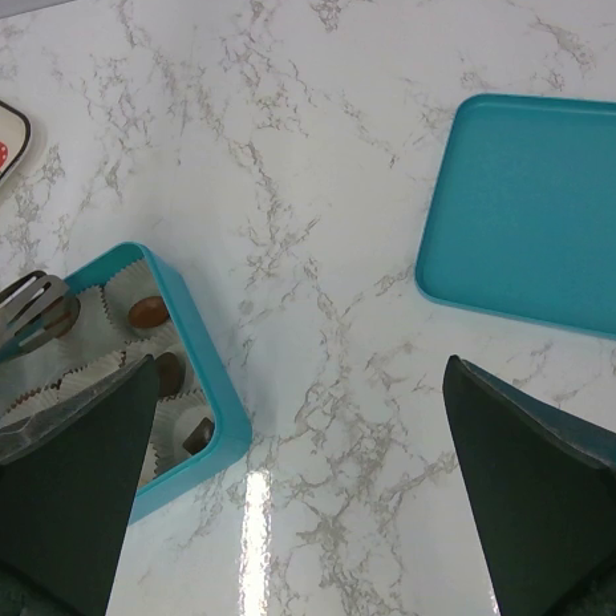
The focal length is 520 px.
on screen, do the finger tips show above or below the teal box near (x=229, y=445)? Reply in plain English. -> The finger tips appear above the teal box near (x=229, y=445) in the picture.
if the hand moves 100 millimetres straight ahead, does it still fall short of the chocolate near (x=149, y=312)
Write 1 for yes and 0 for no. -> 1
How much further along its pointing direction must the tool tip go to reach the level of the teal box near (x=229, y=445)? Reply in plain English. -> That'd be 72 millimetres.
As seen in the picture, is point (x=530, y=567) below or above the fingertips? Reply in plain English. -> Point (x=530, y=567) appears below the fingertips in the picture.
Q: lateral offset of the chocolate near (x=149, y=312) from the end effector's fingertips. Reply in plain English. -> 124 millimetres to the left.
